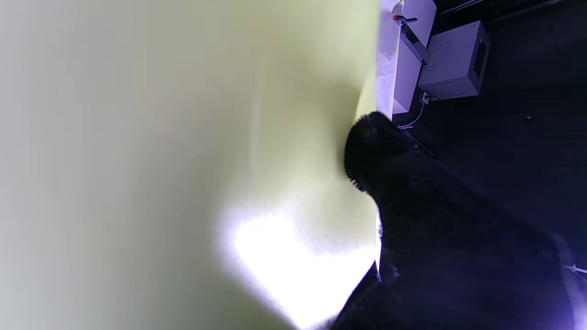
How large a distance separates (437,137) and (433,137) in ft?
0.132

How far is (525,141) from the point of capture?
1891 millimetres

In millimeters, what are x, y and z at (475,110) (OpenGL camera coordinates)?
(1686, 514, -2224)

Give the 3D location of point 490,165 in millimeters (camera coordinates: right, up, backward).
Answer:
(1675, 24, -2053)

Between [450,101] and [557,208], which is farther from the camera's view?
[450,101]

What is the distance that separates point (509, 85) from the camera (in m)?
2.044

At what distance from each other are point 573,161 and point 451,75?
992mm

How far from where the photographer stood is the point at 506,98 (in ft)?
6.733

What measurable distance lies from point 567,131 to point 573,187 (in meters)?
0.406

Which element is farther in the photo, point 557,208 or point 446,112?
point 446,112

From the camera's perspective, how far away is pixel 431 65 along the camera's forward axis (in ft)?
7.154

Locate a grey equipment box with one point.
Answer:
[454, 59]

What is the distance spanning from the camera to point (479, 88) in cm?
208.9

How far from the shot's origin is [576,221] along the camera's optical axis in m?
1.526

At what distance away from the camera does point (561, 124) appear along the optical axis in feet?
5.724

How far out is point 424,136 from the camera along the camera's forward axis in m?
2.508

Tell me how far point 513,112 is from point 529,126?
0.541ft
